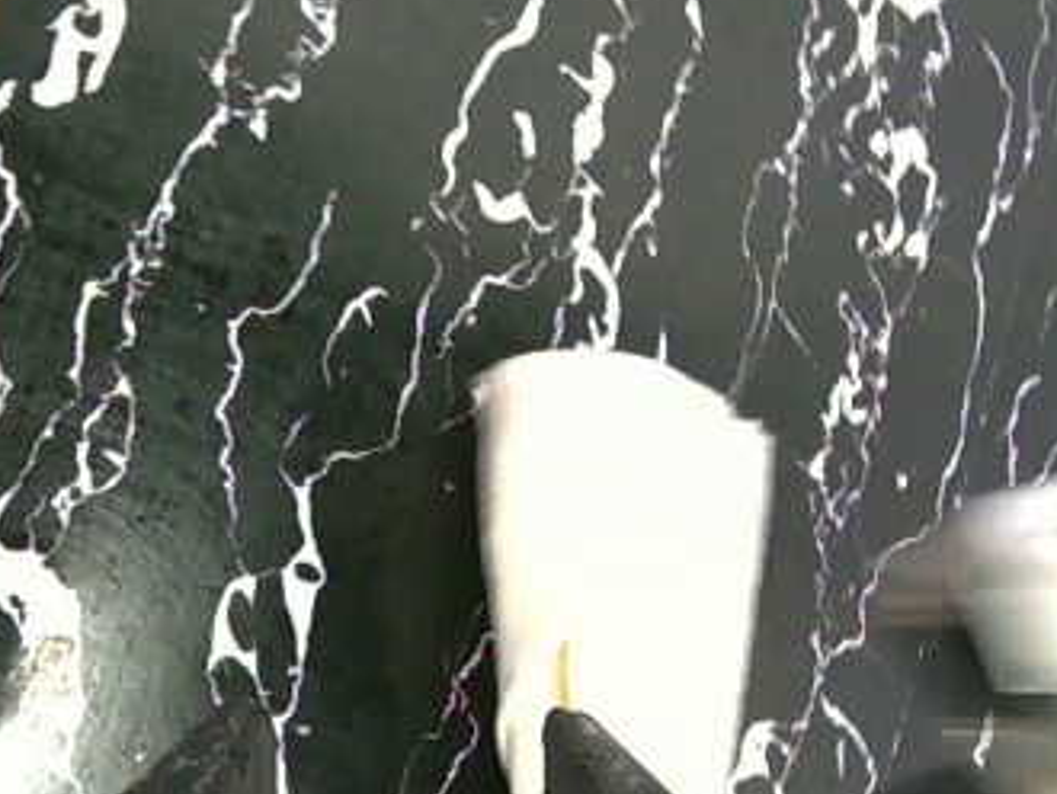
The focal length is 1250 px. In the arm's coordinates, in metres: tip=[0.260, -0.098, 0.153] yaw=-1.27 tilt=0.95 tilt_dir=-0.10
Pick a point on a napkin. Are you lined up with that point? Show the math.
Napkin: at (622, 533)
Spot straight below the gripper: (106, 643)
Error right in the image ≈ 0.110 m
Error up in the image ≈ 0.027 m
Image right, in the arm's axes = (cos(yaw), sin(yaw)) = (cos(-1.27), sin(-1.27)) = (0.296, -0.955)
Image up, in the arm's axes = (-sin(yaw), cos(yaw)) = (0.955, 0.296)
Move = error right * image right + error up * image up = 0.110 * (0.296, -0.955) + 0.027 * (0.955, 0.296) = (0.058, -0.097) m
Target = tip + move = (0.260, -0.098) + (0.058, -0.097) = (0.318, -0.195) m
Distance to move = sqrt(0.058^2 + (-0.097)^2) = 0.113 m
Lined up (within 0.02 m)? 0.113 >= 0.02, so no
